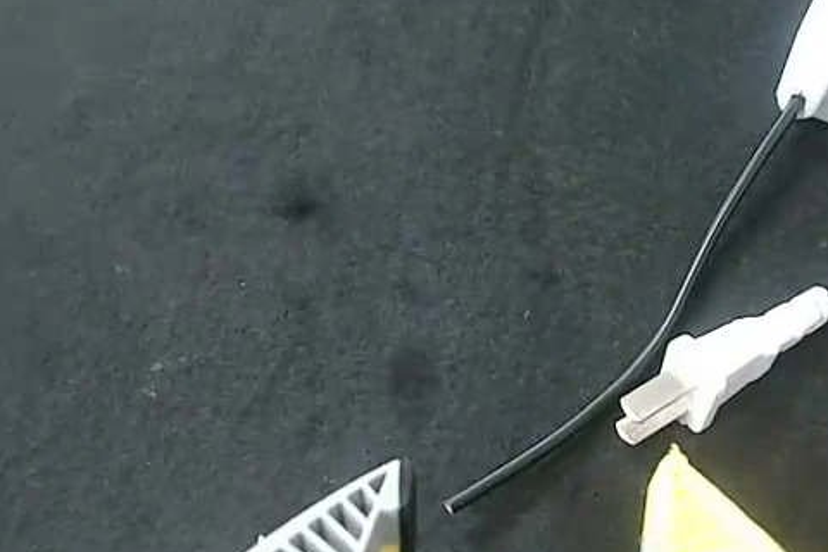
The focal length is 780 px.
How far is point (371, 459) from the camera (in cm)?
18.3
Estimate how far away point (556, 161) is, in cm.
20.9
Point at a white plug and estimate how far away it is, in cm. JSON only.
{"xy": [706, 368], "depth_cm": 16.0}
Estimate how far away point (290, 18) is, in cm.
24.8
